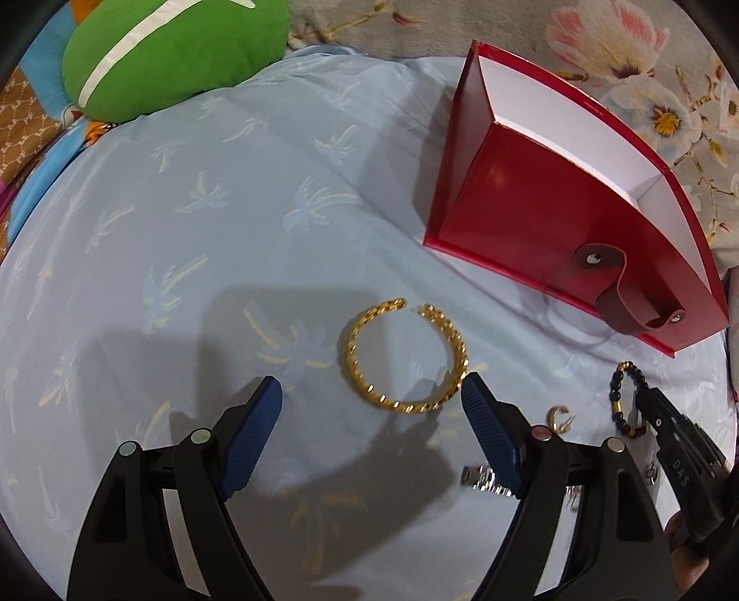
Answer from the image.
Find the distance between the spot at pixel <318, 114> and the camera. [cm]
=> Estimated at 22.7 centimetres.
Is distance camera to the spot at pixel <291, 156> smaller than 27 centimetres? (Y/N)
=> Y
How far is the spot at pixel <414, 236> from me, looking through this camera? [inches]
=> Somewhere near 6.9 inches.
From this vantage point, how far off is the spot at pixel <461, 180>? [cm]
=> Its depth is about 13.2 centimetres.
